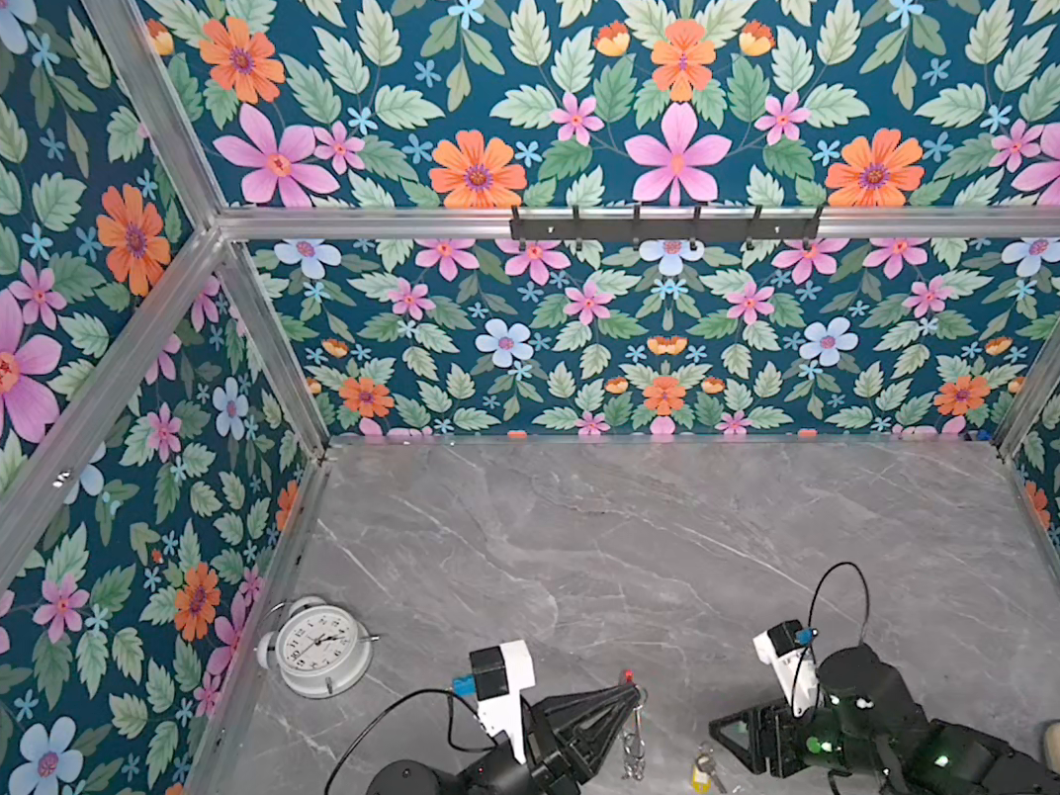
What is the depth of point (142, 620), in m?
0.852
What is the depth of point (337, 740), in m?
0.910
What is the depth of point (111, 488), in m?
0.799
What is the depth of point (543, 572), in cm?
106.4
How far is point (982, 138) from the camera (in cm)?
88.0
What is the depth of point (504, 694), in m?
0.563
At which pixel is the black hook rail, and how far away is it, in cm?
(576, 228), 94.0 cm
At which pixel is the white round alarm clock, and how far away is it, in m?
(318, 647), 0.945 m
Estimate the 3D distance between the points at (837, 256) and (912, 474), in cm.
38.9
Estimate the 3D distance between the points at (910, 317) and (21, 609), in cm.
114.6
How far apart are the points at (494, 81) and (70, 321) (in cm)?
51.9
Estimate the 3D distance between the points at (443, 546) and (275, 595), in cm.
25.8
